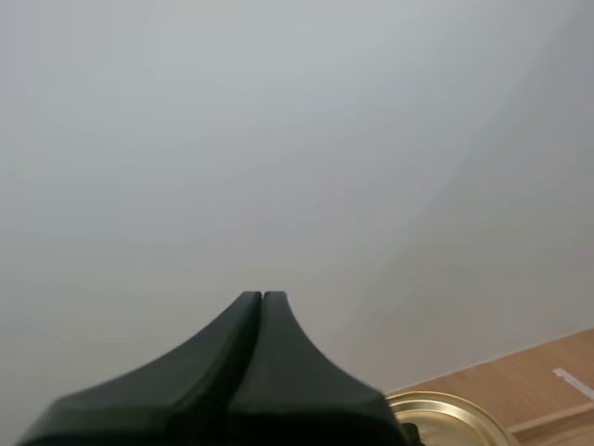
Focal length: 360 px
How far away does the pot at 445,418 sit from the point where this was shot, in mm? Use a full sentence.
From the lens, the pot at 445,418 is about 395 millimetres away.
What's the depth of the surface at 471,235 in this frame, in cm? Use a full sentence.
The distance between the lens and the surface at 471,235 is 52.6 centimetres.
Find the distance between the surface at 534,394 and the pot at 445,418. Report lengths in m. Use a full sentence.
From the surface at 534,394 to the pot at 445,418 it is 0.121 metres.
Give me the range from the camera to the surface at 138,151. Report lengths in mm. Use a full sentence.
From the viewpoint of this photo, the surface at 138,151 is 440 millimetres away.
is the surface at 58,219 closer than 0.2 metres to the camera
No.
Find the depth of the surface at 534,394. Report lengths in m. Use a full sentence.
The estimated depth of the surface at 534,394 from the camera is 0.425 metres.
